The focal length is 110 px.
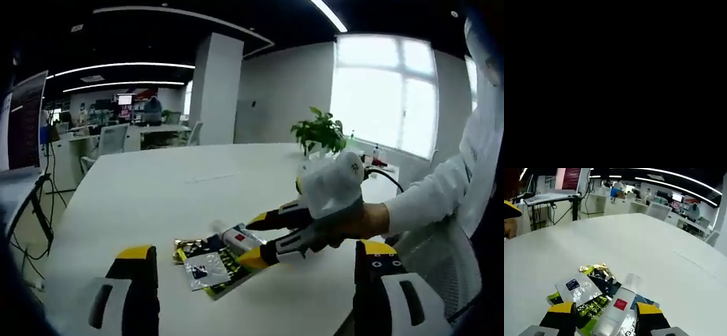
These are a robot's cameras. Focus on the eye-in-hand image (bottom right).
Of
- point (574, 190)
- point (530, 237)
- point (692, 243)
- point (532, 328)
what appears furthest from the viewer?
point (692, 243)

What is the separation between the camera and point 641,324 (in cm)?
6.7

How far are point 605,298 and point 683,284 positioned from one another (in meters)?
0.210

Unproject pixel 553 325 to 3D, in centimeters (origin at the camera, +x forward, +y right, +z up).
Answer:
(5.7, -4.4, -5.6)

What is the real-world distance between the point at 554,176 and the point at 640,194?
13.505ft

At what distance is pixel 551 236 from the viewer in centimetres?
33.1

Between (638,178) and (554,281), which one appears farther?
(638,178)

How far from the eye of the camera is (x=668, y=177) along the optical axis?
3.818 metres

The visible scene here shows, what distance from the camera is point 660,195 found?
4.346 metres

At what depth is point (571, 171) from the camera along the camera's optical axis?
0.431 metres

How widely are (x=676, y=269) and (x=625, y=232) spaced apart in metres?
0.261

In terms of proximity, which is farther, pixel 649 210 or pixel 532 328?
pixel 649 210

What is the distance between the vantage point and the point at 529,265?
0.194 m

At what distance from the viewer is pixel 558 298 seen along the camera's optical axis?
151 mm

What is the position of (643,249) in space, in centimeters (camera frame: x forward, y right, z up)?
(35.5, 9.5, 0.7)

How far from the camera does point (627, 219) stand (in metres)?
0.677

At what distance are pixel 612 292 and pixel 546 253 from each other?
20.0 cm

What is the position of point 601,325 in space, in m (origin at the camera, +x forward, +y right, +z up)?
(0.103, -0.014, -0.085)

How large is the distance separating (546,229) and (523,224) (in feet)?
4.479

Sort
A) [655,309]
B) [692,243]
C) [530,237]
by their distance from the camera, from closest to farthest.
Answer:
1. [655,309]
2. [530,237]
3. [692,243]

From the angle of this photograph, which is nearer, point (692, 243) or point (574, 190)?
point (574, 190)

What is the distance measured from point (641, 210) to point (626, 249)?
2372mm

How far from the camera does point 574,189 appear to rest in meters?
0.448
